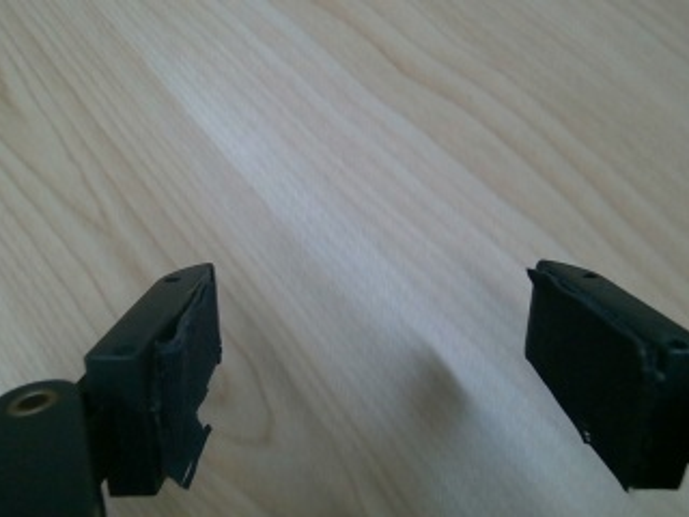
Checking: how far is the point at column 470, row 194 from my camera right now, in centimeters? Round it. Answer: 15 centimeters
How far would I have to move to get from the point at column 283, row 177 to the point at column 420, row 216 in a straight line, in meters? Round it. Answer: 0.04 meters
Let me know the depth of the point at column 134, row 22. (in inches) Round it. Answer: 6 inches
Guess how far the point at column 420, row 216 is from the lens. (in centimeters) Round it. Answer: 14 centimeters
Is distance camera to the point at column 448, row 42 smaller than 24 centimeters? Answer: yes
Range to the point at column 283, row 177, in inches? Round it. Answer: 5 inches
